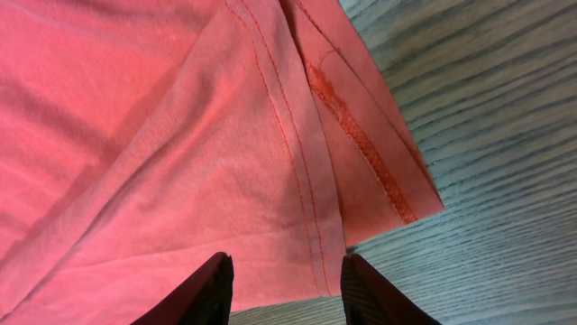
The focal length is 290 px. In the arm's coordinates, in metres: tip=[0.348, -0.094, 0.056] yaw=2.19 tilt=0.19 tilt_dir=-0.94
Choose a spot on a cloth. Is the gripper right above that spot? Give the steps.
Cloth: pixel (205, 138)
Spot straight below the gripper: (310, 176)
Offset right in the image: about -0.057 m
Offset up in the image: about 0.016 m
Image right, in the arm's axes = (cos(yaw), sin(yaw)) = (cos(2.19), sin(2.19)) = (-0.580, 0.814)
Image up, in the arm's axes = (-sin(yaw), cos(yaw)) = (-0.814, -0.580)
Move = offset right * image right + offset up * image up = -0.057 * (-0.580, 0.814) + 0.016 * (-0.814, -0.580) = (0.020, -0.056) m
Goal = tip + move = (0.348, -0.094) + (0.020, -0.056) = (0.368, -0.150) m
Distance to move = sqrt(0.020^2 + (-0.056)^2) = 0.059 m
Lined up (within 0.02 m)? 0.059 >= 0.02, so no
